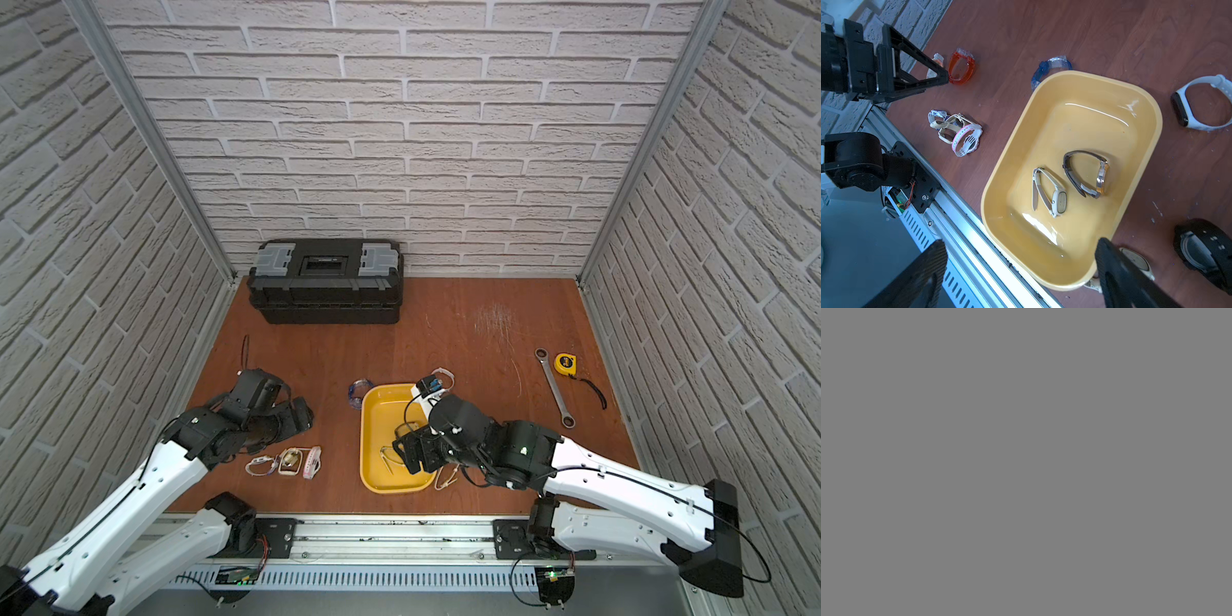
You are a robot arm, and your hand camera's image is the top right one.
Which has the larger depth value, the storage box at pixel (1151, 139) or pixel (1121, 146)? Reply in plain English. Pixel (1121, 146) is further away.
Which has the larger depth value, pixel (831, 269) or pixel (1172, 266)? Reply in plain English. Pixel (831, 269) is further away.
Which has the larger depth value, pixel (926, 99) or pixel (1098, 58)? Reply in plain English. Pixel (926, 99) is further away.
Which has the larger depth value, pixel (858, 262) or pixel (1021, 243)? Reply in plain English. Pixel (858, 262) is further away.
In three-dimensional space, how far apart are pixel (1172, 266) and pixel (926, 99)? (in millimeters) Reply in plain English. approx 546 millimeters
